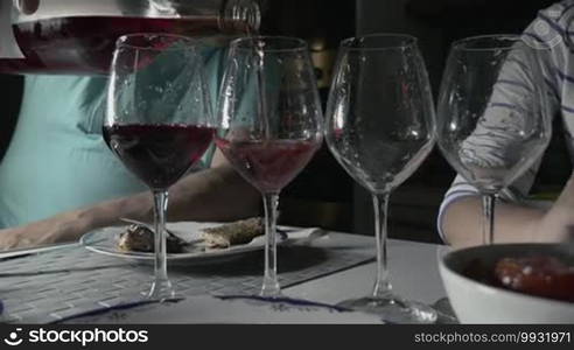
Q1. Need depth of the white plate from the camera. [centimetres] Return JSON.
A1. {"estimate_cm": 126.0}

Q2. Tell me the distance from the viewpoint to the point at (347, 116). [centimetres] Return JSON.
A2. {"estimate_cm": 94.5}

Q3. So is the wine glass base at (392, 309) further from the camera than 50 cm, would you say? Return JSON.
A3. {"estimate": true}

